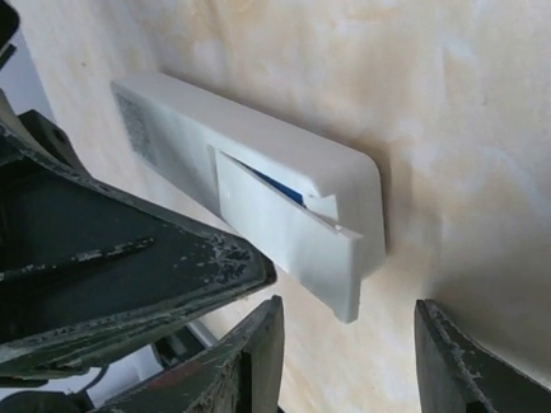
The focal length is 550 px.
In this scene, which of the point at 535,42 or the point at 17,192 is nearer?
the point at 535,42

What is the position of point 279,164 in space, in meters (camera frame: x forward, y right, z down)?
(0.143, 0.002, -0.011)

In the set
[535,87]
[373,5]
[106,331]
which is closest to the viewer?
[535,87]

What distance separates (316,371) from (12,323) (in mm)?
116

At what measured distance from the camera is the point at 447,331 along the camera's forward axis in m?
0.111

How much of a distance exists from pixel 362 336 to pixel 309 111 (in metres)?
0.078

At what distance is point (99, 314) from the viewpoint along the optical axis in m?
0.171

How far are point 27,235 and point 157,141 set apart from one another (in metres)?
0.057

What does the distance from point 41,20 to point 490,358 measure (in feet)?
1.318

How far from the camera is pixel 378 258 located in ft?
0.484

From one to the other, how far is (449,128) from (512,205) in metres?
0.021

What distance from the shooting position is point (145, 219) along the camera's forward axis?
0.587ft

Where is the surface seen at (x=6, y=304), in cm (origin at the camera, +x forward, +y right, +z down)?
(17.4, -7.8, 2.9)

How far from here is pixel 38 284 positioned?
0.580 ft

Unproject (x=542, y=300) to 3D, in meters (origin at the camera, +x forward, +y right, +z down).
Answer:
(0.107, 0.056, 0.020)

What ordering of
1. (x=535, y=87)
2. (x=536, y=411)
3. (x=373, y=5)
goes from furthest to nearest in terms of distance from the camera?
1. (x=373, y=5)
2. (x=535, y=87)
3. (x=536, y=411)

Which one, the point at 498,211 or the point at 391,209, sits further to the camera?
the point at 391,209

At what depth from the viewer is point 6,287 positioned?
0.173 meters

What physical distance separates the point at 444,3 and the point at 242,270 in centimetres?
9.8

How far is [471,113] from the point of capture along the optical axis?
0.107 meters

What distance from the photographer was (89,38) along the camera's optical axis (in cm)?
32.7

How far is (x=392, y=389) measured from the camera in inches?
7.03

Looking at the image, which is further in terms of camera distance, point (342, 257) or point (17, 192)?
point (17, 192)
